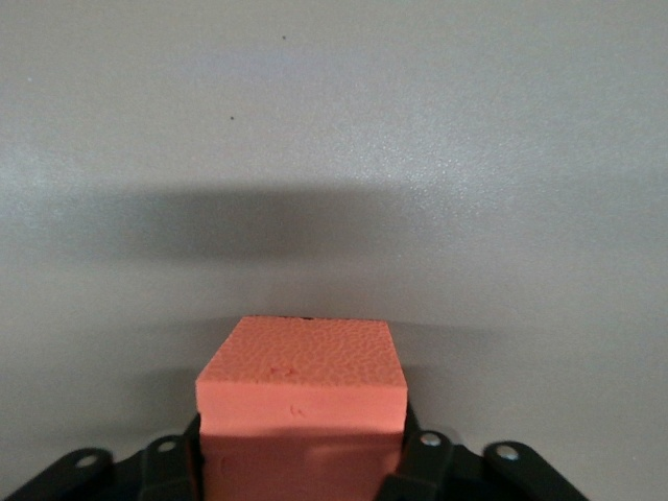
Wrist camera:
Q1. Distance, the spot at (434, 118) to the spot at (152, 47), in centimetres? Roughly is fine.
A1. 11

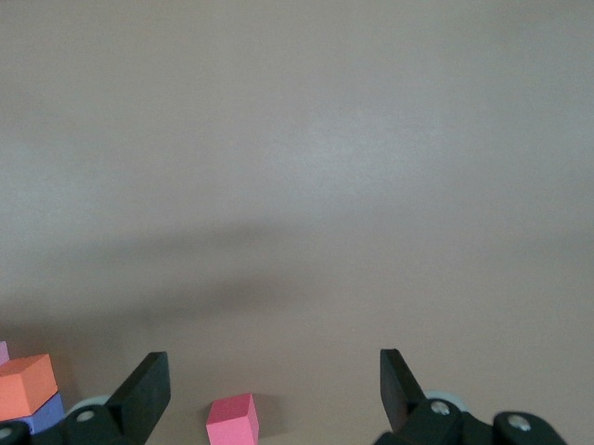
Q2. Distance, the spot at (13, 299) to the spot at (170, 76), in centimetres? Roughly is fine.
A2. 41

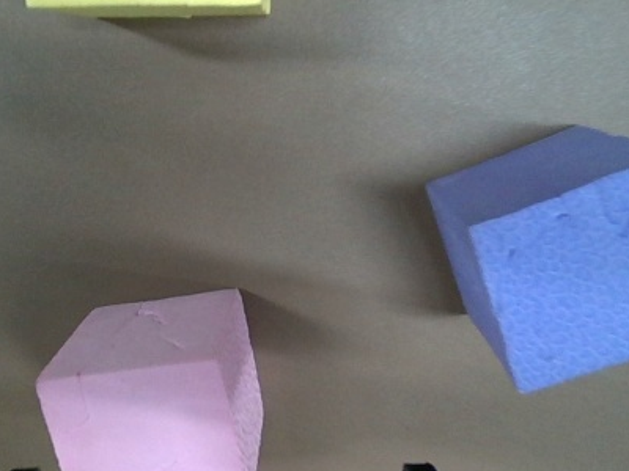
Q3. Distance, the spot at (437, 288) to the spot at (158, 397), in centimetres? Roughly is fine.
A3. 12

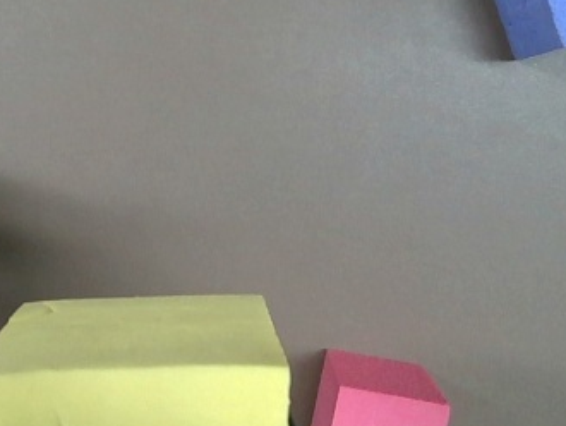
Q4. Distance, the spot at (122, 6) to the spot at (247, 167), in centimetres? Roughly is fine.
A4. 13

